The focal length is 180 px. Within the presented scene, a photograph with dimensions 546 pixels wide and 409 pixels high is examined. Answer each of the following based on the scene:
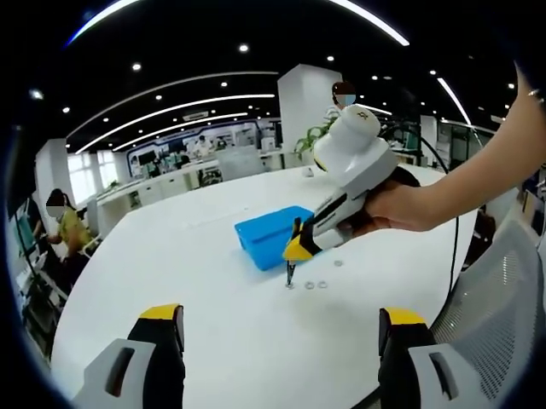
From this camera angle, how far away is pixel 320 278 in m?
0.290

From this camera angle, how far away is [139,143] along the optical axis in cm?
380.9

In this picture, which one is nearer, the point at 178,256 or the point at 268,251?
the point at 268,251

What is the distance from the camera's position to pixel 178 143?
4224 mm

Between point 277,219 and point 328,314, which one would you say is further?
point 277,219

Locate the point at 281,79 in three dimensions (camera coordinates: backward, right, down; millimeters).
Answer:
(-2887, -45, -2929)

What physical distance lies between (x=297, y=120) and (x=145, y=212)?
3.005 meters

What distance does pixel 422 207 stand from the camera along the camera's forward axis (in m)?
0.138

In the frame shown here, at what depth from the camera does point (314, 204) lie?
1.916 feet

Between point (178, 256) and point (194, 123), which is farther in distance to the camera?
point (194, 123)

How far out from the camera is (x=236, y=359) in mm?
167

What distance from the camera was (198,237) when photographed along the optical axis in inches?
18.07

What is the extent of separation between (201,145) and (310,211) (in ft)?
17.127

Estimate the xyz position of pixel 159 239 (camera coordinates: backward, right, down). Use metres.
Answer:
(-0.462, -0.382, 0.059)

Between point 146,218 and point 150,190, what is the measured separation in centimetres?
194.9

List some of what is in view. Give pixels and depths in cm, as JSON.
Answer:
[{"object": "tweezers", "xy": [290, 271], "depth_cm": 26.3}]

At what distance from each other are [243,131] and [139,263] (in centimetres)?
519.6

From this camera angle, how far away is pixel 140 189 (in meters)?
1.981
